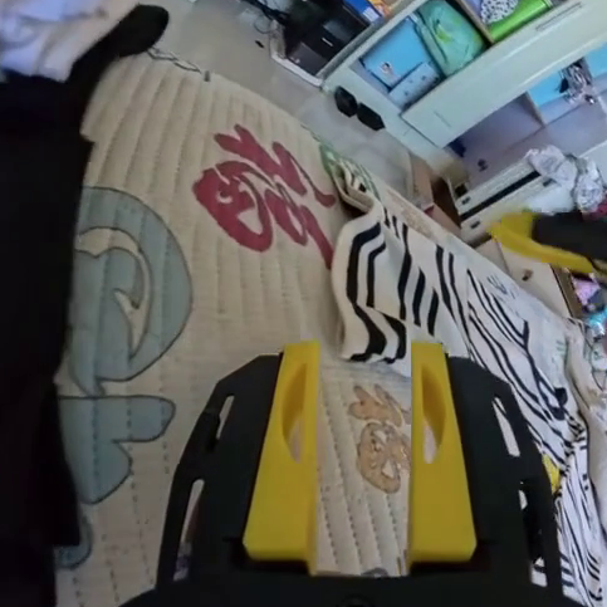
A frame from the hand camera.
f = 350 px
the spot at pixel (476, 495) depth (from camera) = 2.4 inches
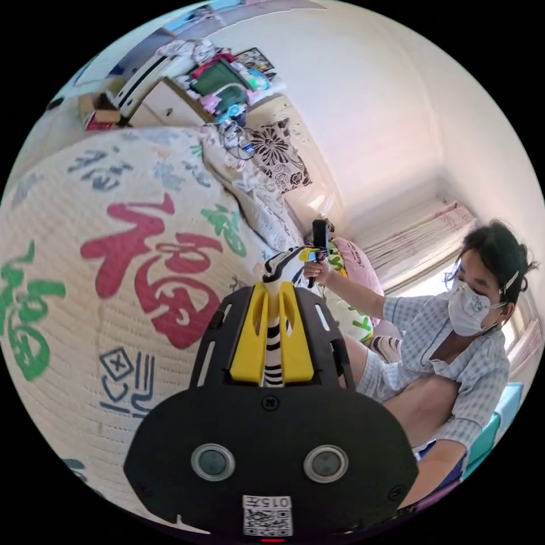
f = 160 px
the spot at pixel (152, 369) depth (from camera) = 4.7 inches
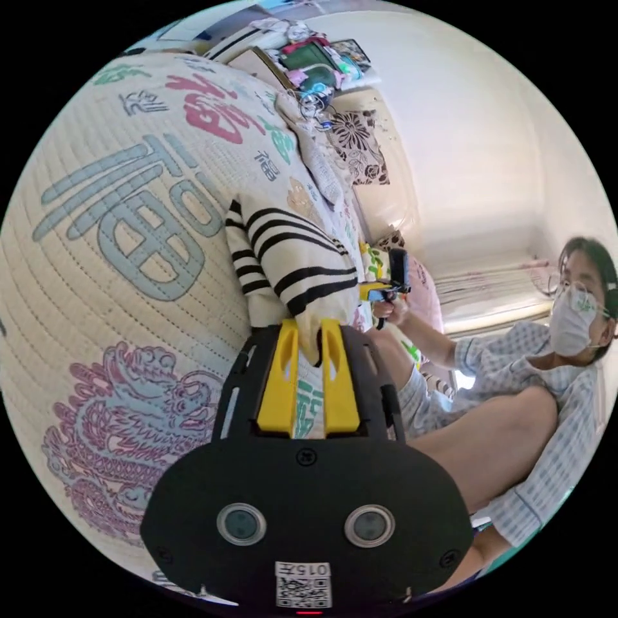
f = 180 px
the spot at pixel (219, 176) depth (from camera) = 6.3 inches
